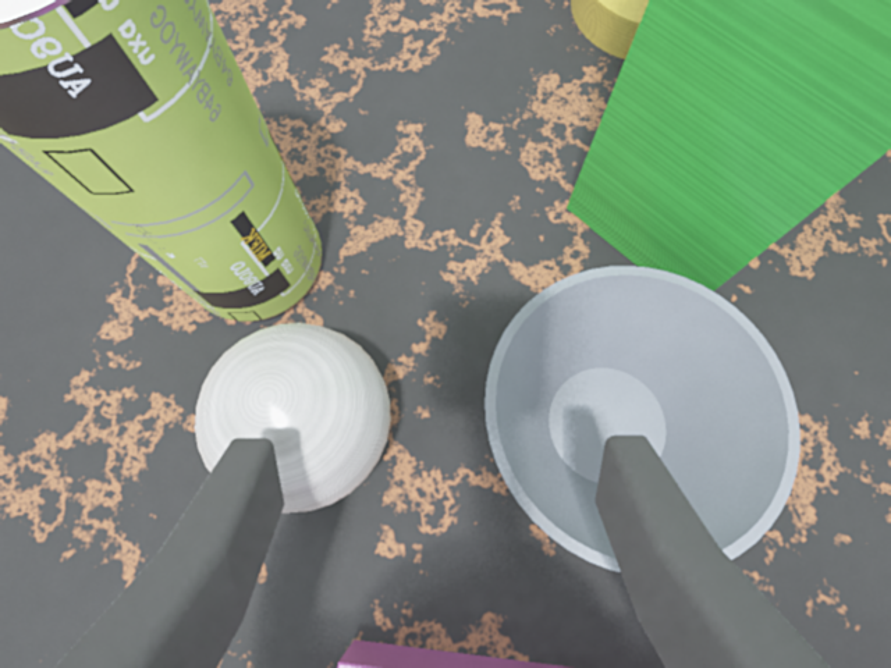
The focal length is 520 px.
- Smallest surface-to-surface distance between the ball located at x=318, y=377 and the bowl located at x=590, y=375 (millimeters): 30mm
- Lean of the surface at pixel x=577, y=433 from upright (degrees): 90°
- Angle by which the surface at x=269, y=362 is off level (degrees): 22°
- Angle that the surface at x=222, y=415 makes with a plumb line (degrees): 63°
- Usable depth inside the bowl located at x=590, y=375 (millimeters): 33mm
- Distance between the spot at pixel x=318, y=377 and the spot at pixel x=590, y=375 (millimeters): 98mm
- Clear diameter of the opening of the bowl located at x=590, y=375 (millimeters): 83mm
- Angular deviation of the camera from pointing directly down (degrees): 18°
